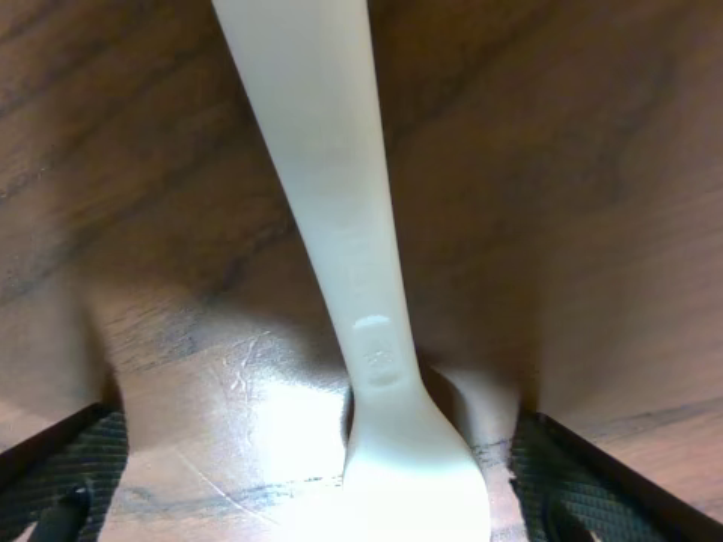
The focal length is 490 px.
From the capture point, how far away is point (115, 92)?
0.070 metres

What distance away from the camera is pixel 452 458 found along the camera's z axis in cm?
8.9

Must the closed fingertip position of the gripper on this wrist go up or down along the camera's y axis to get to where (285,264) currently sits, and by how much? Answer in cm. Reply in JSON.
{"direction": "up", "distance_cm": 3.6}

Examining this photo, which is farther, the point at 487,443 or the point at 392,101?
the point at 487,443

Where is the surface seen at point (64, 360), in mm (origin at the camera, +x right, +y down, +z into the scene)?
(-55, 17, 86)

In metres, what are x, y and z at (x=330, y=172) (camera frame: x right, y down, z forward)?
(-0.005, -0.015, 0.073)

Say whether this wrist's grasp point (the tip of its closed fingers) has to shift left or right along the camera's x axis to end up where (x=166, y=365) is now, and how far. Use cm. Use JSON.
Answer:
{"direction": "left", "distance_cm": 2.7}

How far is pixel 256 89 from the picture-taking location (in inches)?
2.74

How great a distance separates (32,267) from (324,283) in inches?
2.00

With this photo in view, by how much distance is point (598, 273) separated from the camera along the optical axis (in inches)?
3.38

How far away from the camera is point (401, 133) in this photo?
76 millimetres

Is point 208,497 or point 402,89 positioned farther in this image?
point 208,497

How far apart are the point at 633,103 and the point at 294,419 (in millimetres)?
77

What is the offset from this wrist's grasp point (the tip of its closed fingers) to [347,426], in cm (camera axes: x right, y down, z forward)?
(0.6, -0.5, 0.0)

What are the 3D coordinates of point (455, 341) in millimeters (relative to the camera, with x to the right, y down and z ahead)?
(16, 12, 89)

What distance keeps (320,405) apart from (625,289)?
0.057m

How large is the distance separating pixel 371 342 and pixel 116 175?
5.0 cm

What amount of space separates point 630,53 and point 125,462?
4.44 inches

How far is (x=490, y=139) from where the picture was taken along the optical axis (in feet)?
0.252

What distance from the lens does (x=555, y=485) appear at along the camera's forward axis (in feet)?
0.264

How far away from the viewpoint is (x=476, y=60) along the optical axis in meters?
0.073

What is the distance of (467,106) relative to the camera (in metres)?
0.075

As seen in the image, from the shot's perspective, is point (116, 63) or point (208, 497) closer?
point (116, 63)

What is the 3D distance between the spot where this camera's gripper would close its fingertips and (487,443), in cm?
3.4

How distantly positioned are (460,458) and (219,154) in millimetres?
67
